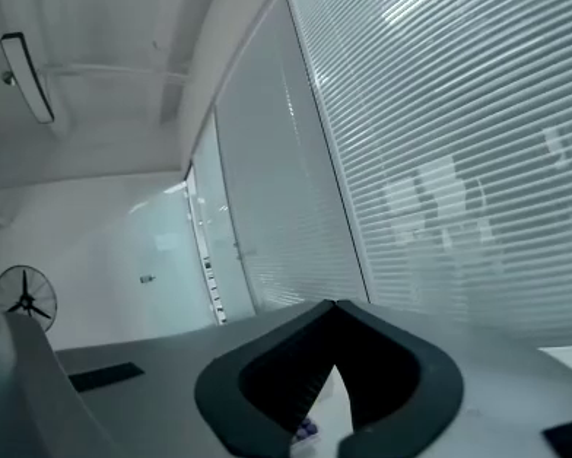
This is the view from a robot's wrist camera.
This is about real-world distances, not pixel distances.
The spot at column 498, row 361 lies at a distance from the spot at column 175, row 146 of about 385 centimeters.
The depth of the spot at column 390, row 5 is 36 centimeters.
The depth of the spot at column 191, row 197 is 304 centimeters.
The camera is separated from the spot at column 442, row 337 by 49 centimeters.
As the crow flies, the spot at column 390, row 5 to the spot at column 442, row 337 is 95 centimeters.
